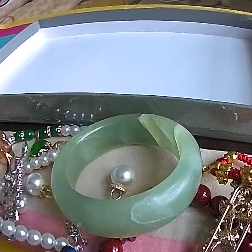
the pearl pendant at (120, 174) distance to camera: 136 millimetres.
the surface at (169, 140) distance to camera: 133 millimetres.
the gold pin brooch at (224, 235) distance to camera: 101 millimetres.
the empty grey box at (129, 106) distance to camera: 158 millimetres.
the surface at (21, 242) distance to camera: 126 millimetres.
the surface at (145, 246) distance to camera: 114 millimetres.
